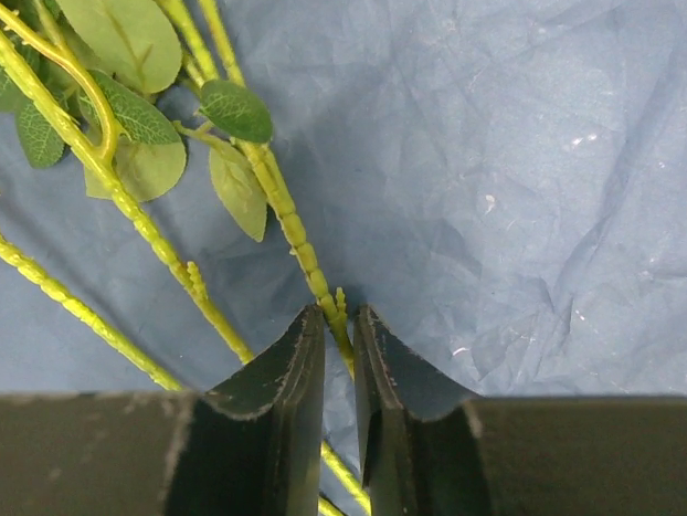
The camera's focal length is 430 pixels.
> Distance of pixel (517, 393) from the lens?
154 millimeters
> Compute the depth of pixel (55, 13) in camera coordinates.
122 millimeters
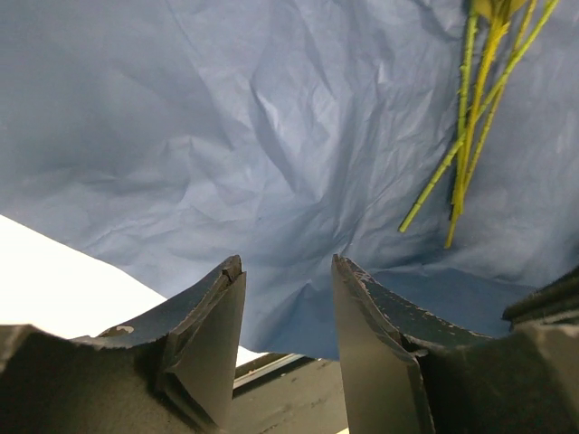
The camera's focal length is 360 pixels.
> Distance of pixel (81, 110) from the lens?
152 millimeters
> Compute the depth of pixel (382, 363) in camera coordinates.
72 millimeters
